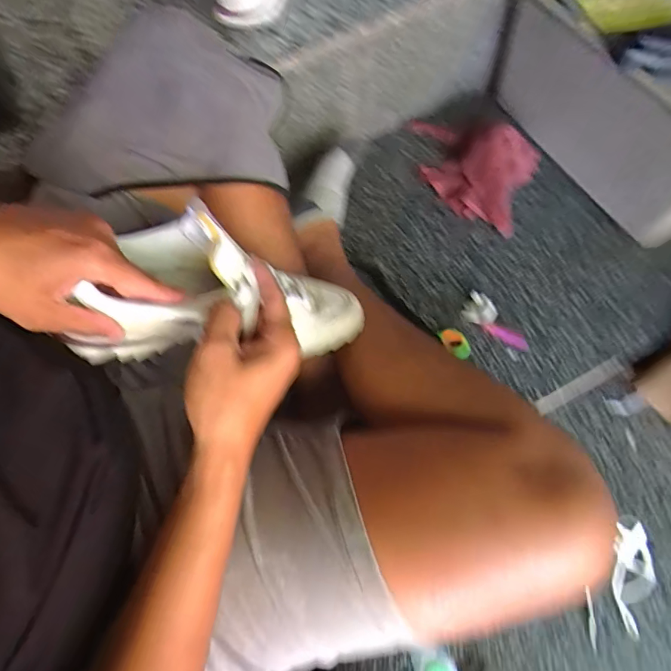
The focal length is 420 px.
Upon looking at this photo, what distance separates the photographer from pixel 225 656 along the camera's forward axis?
0.32 meters

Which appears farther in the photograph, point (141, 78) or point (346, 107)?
point (346, 107)

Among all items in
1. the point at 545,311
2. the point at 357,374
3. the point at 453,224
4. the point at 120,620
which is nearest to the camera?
the point at 120,620

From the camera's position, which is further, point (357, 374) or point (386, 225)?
point (386, 225)

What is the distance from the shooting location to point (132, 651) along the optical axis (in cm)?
24.8

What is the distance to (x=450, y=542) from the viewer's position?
0.952 feet

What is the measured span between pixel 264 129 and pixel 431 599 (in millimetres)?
485

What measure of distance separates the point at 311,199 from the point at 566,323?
1.269ft

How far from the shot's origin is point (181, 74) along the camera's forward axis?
43.3 centimetres

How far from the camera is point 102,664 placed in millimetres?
244

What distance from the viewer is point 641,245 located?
61.6 centimetres

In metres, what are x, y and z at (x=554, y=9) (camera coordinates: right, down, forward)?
(0.298, -0.442, 0.570)

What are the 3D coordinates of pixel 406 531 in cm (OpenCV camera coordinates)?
(5.0, 14.0, 29.9)

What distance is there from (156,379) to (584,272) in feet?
1.87

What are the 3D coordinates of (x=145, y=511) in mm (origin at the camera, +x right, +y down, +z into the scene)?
(-152, 141, 335)

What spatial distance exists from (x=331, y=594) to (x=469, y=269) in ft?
1.50

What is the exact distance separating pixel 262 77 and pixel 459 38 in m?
0.35

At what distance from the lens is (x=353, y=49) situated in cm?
59.6

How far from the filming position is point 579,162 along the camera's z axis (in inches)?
26.30

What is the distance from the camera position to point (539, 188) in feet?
2.13

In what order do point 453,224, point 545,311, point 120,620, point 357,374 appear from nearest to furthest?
1. point 120,620
2. point 357,374
3. point 545,311
4. point 453,224

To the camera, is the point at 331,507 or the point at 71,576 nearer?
the point at 71,576

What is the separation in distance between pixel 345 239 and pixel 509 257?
9.46 inches
